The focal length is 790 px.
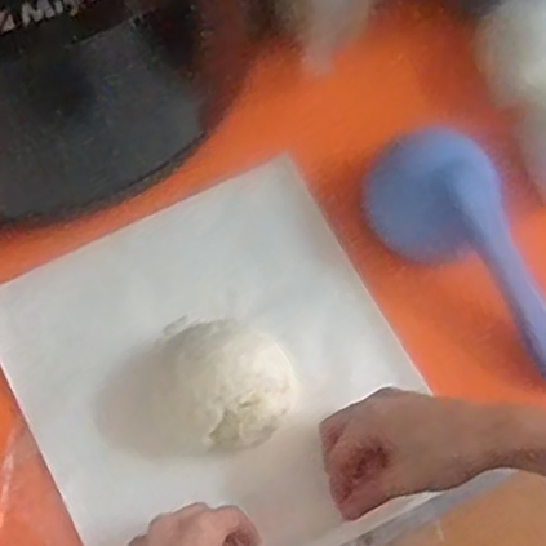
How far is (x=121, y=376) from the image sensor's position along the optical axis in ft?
1.747

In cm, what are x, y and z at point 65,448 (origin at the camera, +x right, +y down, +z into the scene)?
(-13.8, 11.6, 51.3)

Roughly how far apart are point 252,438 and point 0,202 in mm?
233

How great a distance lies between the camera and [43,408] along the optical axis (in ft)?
1.704

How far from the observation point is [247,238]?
577 mm

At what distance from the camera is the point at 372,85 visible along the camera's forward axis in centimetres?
62.1

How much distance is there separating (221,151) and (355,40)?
5.11 inches

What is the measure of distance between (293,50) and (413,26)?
0.090 meters

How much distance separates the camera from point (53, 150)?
54.7cm

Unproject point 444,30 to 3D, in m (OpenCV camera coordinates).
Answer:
(0.127, -0.179, 0.604)

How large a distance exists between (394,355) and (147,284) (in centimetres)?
18.1

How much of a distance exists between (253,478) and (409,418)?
0.122 metres

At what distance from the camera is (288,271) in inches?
22.47

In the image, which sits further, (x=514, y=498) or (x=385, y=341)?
(x=385, y=341)

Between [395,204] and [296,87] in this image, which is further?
[296,87]

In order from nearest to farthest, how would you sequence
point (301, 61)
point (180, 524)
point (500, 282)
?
point (180, 524)
point (500, 282)
point (301, 61)

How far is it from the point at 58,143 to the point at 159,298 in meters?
0.128

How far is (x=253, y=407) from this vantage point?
1.621 ft

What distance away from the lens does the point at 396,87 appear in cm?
62.1

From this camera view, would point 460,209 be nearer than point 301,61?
Yes

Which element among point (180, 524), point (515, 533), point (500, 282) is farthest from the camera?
point (500, 282)

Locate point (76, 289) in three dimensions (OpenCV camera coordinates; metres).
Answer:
(-0.139, 0.012, 0.555)

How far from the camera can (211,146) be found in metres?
0.613
